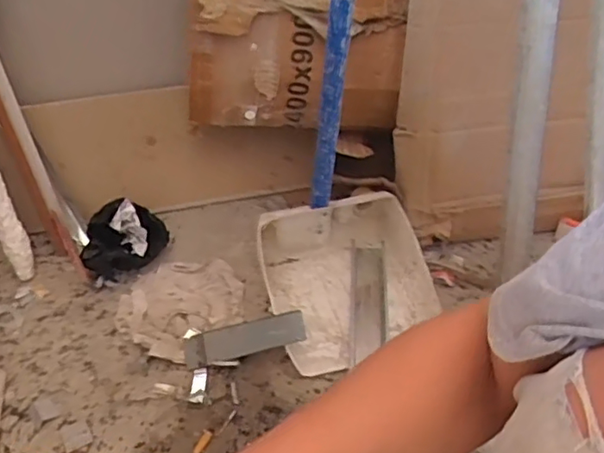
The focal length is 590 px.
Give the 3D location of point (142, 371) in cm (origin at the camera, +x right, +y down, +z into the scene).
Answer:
(-20.1, 18.3, 74.2)

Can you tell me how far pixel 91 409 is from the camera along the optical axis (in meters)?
0.709

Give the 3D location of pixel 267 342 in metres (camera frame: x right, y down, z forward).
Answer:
(-0.042, 0.143, 0.729)

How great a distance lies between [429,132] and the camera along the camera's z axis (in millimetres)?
805

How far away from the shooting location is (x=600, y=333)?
275mm

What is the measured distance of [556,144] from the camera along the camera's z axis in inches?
33.41

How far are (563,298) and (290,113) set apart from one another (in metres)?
0.605

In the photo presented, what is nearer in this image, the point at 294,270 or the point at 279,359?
the point at 279,359

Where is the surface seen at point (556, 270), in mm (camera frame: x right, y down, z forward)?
(129, 22, 300)

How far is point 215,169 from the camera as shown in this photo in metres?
0.977

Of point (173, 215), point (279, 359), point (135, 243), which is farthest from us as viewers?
point (173, 215)

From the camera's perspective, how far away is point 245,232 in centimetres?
92.6

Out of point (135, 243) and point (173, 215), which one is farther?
point (173, 215)

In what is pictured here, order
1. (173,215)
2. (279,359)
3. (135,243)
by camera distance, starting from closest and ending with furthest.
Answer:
(279,359), (135,243), (173,215)

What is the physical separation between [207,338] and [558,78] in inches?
22.71

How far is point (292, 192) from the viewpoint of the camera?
993 millimetres

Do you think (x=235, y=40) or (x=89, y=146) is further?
(x=89, y=146)

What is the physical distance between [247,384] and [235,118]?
1.215 ft

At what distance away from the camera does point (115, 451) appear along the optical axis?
2.174ft

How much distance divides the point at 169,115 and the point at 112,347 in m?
0.362

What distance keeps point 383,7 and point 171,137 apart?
380mm

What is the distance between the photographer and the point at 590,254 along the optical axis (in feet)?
0.950

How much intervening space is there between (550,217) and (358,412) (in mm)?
677
